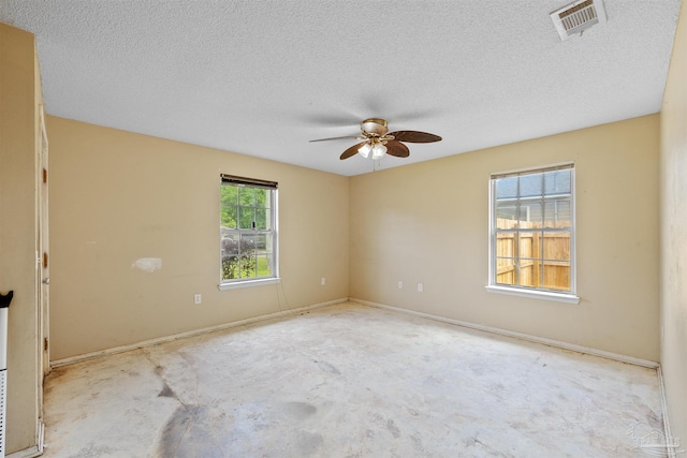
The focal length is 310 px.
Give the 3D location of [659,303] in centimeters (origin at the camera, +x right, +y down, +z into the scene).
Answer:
(282, 66, 278)

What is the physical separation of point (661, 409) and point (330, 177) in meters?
4.59

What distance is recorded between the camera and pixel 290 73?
2.16 metres

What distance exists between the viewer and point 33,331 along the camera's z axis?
69.4 inches

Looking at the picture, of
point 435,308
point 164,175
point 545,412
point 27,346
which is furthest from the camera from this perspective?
point 435,308

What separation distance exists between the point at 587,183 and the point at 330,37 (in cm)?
302

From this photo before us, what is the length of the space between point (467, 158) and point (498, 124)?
3.34 ft

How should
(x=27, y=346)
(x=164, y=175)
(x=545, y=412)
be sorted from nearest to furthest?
(x=27, y=346)
(x=545, y=412)
(x=164, y=175)

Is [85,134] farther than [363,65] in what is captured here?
Yes

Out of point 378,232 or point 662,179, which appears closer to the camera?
point 662,179

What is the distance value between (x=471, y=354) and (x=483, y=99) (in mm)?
2423

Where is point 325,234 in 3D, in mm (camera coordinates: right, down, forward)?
(-304, 92, 5336)

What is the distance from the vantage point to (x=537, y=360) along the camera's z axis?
2994 mm

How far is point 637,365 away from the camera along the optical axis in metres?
2.87

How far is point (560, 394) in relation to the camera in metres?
2.38

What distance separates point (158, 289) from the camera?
3.52 metres

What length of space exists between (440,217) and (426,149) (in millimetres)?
996

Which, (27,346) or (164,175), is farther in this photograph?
(164,175)

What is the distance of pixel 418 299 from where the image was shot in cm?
465

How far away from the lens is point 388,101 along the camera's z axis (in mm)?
2566

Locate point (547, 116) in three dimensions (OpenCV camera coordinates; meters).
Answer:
(1.90, -1.05, 2.89)

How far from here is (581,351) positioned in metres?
3.19

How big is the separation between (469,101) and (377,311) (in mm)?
3339
